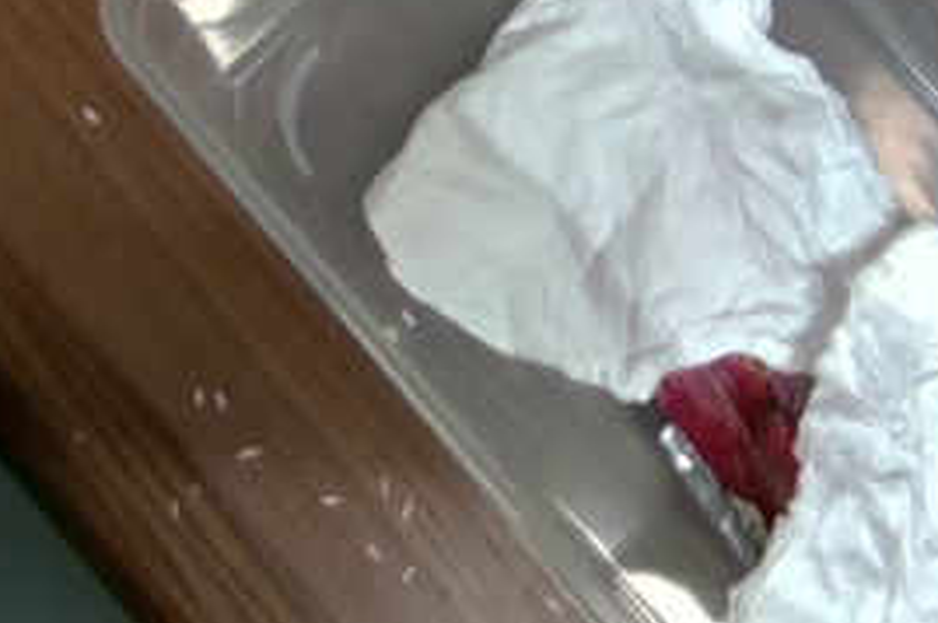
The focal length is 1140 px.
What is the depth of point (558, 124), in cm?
30.6
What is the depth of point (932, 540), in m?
0.321
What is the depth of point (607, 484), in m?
0.341
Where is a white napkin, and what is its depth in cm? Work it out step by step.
Pixel: (635, 211)
Endpoints: (517, 14), (842, 285)
Apparent span = √((842 − 517)² + (285 − 14)²) = 423 px
Actual span ≈ 11.6 cm
Distance = focal length × actual span ÷ apparent span = 1140 × 11.6 ÷ 423 = 31.3 cm
